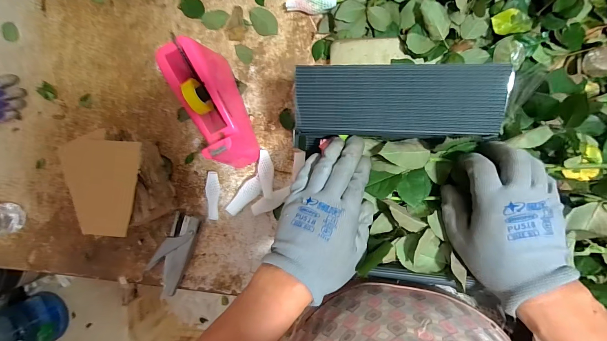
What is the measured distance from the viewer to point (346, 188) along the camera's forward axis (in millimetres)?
309

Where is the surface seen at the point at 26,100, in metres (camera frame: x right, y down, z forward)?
(-0.567, -0.143, 0.593)

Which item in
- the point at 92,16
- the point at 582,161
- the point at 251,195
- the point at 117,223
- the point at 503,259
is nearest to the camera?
the point at 503,259

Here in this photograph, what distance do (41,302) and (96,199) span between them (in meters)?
1.39

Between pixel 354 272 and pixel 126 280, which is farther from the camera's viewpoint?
pixel 126 280

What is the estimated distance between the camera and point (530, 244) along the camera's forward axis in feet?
0.84

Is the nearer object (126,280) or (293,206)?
(293,206)

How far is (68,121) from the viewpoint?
563mm

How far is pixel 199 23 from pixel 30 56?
373mm

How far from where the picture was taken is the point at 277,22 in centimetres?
50.2

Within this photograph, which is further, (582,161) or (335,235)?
(582,161)

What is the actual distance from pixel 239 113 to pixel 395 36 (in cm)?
27.9

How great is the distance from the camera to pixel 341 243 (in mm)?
281

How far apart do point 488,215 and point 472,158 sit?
6.2cm

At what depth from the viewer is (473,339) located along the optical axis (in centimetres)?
26.5

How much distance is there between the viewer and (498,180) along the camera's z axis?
0.28 meters

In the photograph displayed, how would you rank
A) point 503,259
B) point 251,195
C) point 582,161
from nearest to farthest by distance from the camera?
point 503,259 < point 582,161 < point 251,195

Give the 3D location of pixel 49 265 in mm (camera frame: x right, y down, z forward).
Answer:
(-485, 182, 551)

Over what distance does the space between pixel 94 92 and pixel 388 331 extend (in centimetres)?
64.4

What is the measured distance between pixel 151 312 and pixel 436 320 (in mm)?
1184

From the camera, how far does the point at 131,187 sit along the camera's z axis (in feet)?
1.34

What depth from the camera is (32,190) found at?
1.930 ft

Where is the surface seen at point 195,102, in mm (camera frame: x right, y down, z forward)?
(-163, -103, 435)
